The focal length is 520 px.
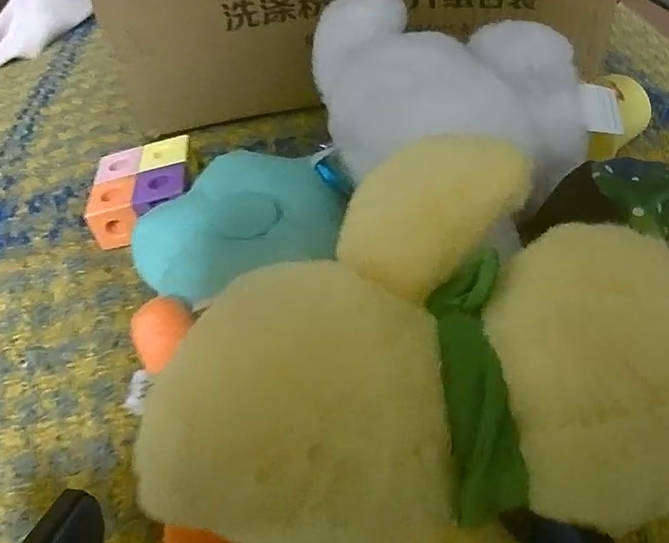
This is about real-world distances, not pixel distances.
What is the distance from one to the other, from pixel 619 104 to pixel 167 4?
0.184 m

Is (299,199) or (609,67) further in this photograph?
(609,67)

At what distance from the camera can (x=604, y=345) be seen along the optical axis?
0.077 meters

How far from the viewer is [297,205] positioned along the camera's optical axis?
0.533 feet

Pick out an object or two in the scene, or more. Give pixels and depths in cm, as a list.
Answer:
- yellow plush duck (408,414): 8.3 cm
- teal plush (228,225): 15.8 cm

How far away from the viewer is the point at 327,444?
0.080m

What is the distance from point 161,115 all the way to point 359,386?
0.191m

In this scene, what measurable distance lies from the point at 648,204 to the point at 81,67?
0.358m

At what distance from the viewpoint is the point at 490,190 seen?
0.319ft

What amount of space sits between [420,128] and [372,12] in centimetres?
7.0

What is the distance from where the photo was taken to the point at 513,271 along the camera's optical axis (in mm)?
92

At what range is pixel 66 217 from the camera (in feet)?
0.687

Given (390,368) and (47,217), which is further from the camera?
(47,217)

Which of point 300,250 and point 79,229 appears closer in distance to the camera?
point 300,250

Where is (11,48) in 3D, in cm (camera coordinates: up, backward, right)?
(20.6, -36.5, -27.5)

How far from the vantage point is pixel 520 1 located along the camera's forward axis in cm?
20.0

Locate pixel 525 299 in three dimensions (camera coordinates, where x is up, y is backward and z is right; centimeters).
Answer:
(-0.4, -8.6, 3.3)

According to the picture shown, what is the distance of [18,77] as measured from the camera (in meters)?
0.344
